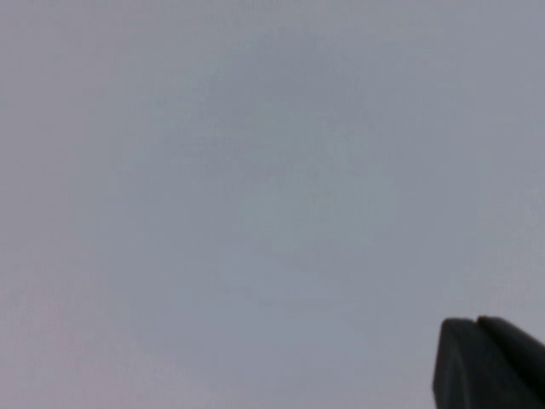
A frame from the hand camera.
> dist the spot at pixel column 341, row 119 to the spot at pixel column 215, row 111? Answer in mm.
75 millimetres.
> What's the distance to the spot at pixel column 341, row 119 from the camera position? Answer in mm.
304 millimetres.
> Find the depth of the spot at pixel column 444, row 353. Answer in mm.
109 millimetres.
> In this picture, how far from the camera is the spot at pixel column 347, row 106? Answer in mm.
303 millimetres.
